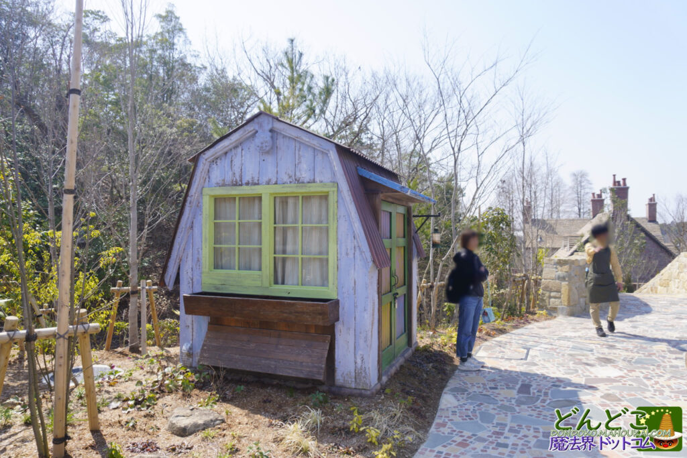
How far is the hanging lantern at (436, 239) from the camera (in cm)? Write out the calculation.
Edges: (436, 228), (436, 247)
True size ≈ 33.7 cm
Size in pixels = 247 - 228 = 19 px
Focal length ≈ 410 px
Depth = focal length × true size / size in pixels = 410 × 33.7 / 19 = 727.2 cm
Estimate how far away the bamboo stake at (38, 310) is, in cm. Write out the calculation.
Edges: (28, 293), (45, 327)
True size ≈ 36.7 cm
Size in pixels = √((45 - 28)² + (327 - 293)²) = 38 px
Depth = focal length × true size / size in pixels = 410 × 36.7 / 38 = 396.0 cm
